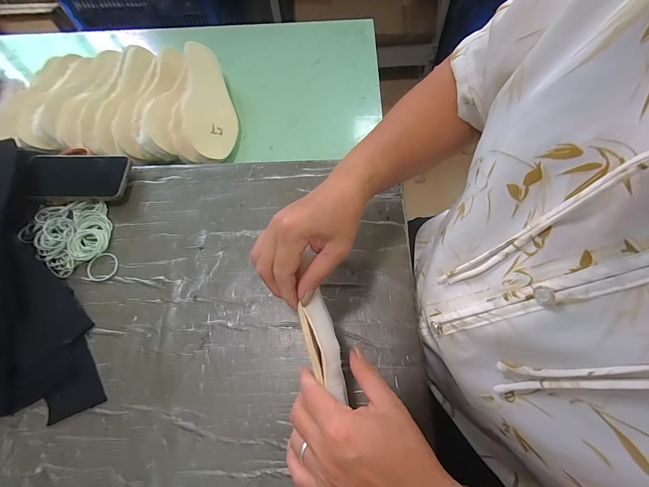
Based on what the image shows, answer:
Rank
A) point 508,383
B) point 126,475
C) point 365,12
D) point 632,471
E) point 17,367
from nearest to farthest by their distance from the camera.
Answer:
point 632,471 < point 508,383 < point 126,475 < point 17,367 < point 365,12

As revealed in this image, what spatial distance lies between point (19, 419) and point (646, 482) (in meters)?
0.557

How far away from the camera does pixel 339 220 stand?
0.869ft

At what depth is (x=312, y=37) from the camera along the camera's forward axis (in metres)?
0.694

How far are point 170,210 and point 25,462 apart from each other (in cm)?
32.8

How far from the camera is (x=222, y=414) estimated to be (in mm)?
335

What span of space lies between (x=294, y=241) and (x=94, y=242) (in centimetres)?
35.2

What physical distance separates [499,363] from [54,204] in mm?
611

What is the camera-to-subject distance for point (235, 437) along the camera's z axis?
0.324m

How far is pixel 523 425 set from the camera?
0.693ft

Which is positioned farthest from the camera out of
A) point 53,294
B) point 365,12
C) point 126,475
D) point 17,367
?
point 365,12

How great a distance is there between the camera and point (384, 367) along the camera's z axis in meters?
0.341

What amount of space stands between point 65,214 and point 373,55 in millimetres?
649

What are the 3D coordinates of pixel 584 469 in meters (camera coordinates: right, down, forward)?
(0.155, 0.135, 0.179)

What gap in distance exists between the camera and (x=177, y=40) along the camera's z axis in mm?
778

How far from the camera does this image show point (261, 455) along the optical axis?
0.316 m

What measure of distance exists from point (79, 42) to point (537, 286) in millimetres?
1153

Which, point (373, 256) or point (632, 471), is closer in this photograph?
point (632, 471)

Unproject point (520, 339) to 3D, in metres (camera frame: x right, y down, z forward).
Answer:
(0.136, 0.066, 0.208)

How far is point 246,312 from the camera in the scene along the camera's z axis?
1.257 feet

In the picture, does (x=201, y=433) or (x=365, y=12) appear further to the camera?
(x=365, y=12)

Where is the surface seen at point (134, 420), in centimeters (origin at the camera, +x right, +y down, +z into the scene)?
(-21.4, 19.9, 33.9)

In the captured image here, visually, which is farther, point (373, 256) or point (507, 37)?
point (373, 256)
